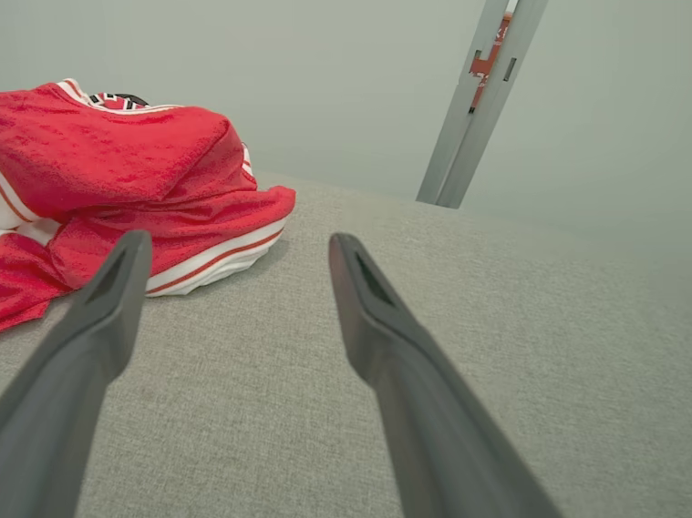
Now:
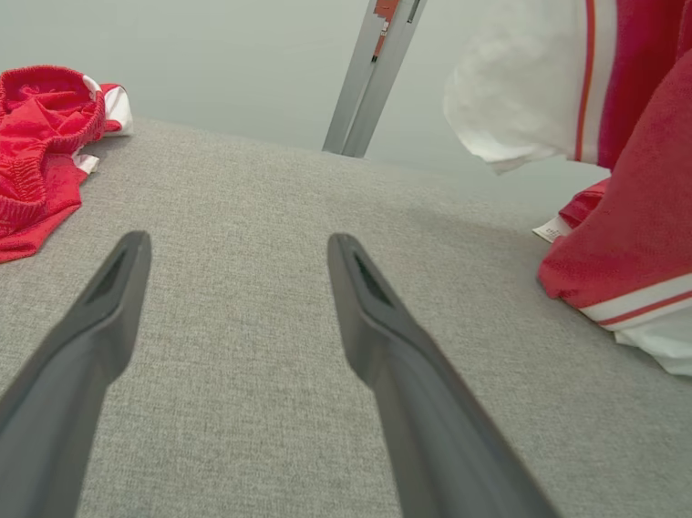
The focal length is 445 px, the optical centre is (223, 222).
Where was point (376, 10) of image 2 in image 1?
[472, 69]
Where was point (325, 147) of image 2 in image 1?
[420, 198]
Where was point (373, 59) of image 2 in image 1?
[468, 115]
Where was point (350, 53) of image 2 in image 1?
[445, 109]
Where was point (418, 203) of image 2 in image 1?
[514, 252]
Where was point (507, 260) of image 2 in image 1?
[605, 310]
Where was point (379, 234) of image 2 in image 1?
[476, 278]
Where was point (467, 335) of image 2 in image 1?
[561, 372]
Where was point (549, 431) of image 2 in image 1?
[640, 461]
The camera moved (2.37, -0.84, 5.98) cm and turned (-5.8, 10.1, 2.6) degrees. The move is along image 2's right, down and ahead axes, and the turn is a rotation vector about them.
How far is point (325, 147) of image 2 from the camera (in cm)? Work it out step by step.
Same point in image 1: (420, 198)
Lens distortion: small
Without the rotation = (420, 198) rotated by (5.8, -10.1, -2.6) degrees = (332, 148)
Disparity in x = 332 - 325 = 7 px, too small to triangulate
Depth ≈ 76.1 cm
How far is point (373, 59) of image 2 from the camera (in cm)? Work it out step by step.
Same point in image 1: (468, 115)
Lens distortion: small
Without the rotation = (468, 115) rotated by (5.8, -10.1, -2.6) degrees = (374, 67)
Disparity in y = 67 - 59 = 8 px, too small to triangulate
Depth ≈ 68.1 cm
